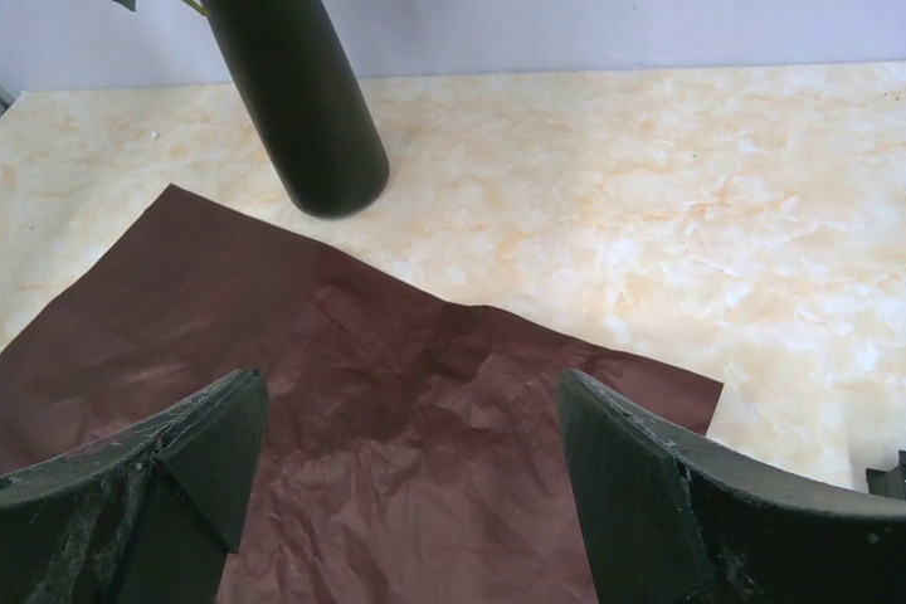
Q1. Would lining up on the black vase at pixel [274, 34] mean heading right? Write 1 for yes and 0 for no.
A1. 0

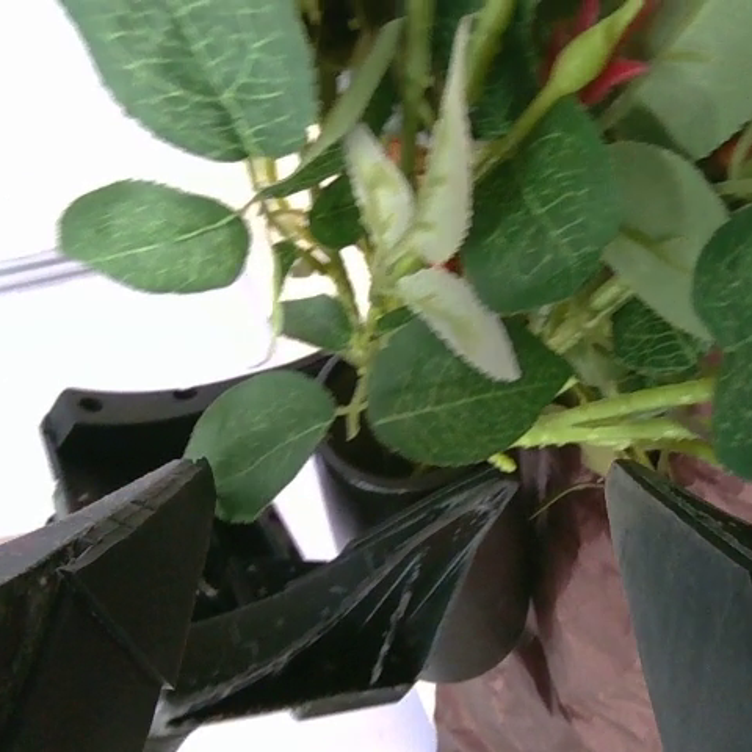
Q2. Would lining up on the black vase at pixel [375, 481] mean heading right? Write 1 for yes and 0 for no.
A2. 0

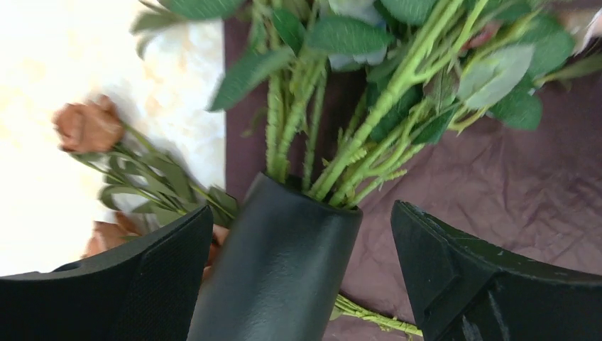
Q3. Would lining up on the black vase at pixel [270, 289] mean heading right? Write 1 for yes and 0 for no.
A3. 0

